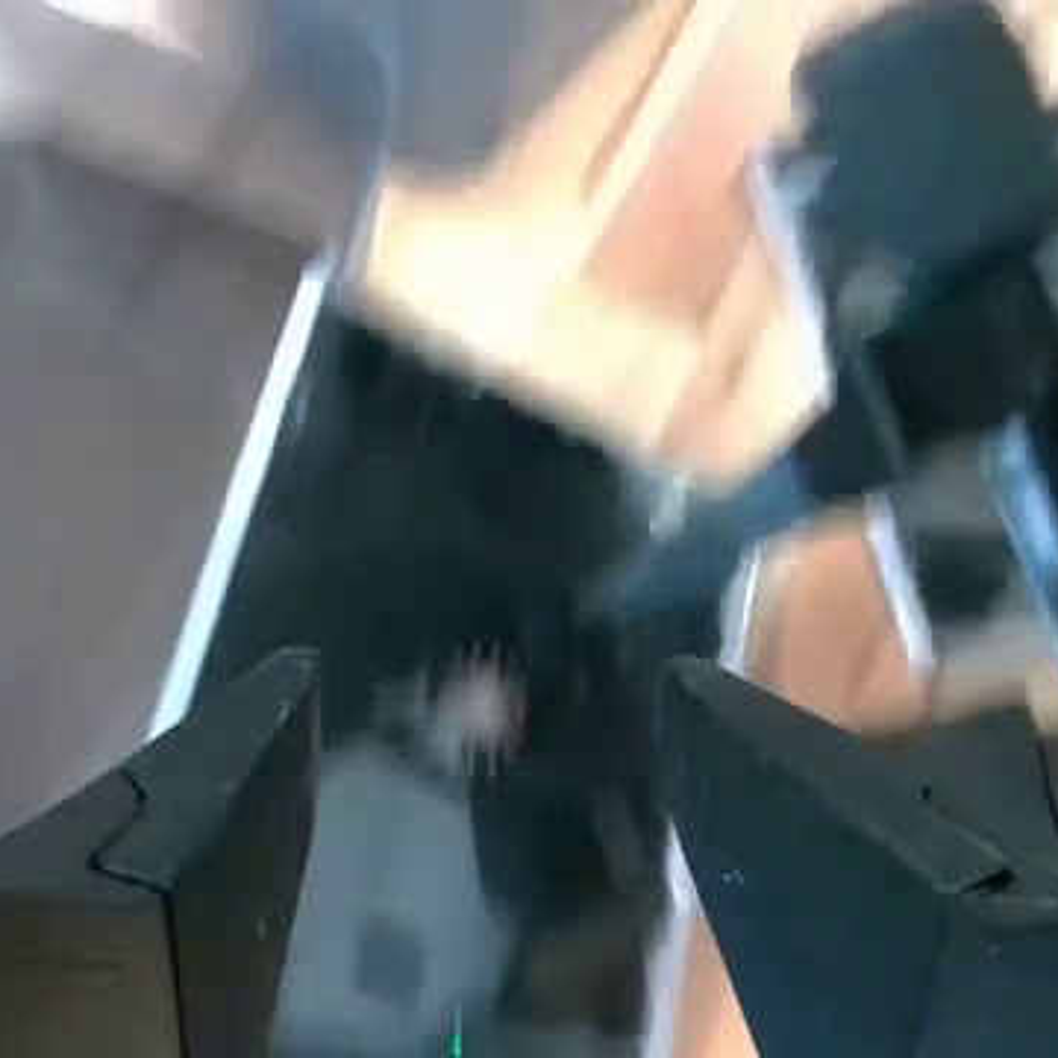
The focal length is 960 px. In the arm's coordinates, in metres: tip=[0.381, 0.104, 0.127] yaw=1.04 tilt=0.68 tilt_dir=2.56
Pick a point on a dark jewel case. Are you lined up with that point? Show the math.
Dark jewel case: pixel (445, 589)
Where the gripper would land if lowered vertically: (446, 785)
Offset right in the image: about 0.000 m
Offset up in the image: about 0.046 m
Image right, in the arm's axes = (cos(yaw), sin(yaw)) = (cos(1.04), sin(1.04)) = (0.506, 0.862)
Image up, in the arm's axes = (-sin(yaw), cos(yaw)) = (-0.862, 0.506)
Move = offset right * image right + offset up * image up = 0.000 * (0.506, 0.862) + 0.046 * (-0.862, 0.506) = (-0.040, 0.023) m
New position = tip + move = (0.381, 0.104) + (-0.040, 0.023) = (0.341, 0.127) m
Distance to move = sqrt((-0.040)^2 + 0.023^2) = 0.046 m
Lined up (within 0.02 m)? 0.046 >= 0.02, so no
